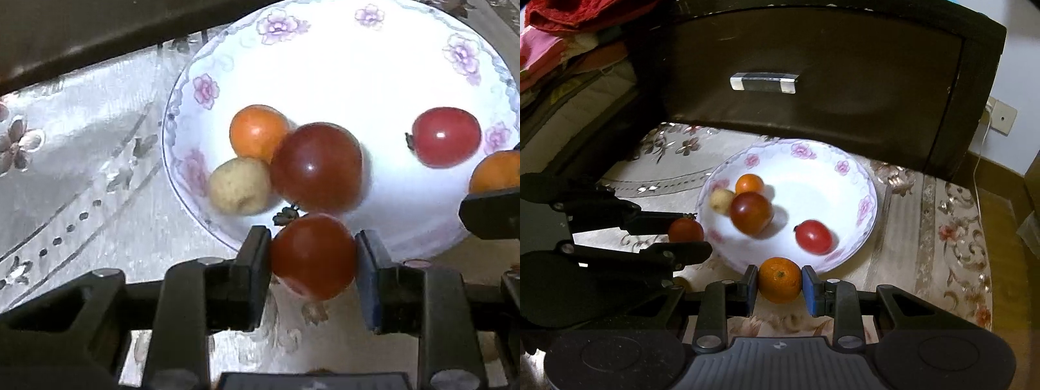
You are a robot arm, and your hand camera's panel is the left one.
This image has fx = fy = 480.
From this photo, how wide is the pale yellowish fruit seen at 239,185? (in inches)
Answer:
about 1.1 in
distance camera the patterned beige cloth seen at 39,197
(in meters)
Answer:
about 0.240 m
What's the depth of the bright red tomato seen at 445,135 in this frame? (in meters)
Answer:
about 0.216 m
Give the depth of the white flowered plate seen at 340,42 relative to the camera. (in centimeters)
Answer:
about 28.4 cm
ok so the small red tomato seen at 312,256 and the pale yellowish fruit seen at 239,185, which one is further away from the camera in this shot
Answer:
the pale yellowish fruit
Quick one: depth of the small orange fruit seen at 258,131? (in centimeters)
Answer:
about 22.1 cm
